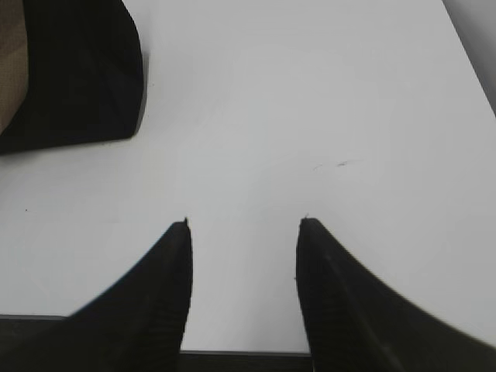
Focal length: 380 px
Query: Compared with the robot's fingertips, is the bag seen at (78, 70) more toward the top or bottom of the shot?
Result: top
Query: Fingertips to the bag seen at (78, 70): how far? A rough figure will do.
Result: 29 centimeters
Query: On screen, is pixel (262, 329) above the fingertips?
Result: no
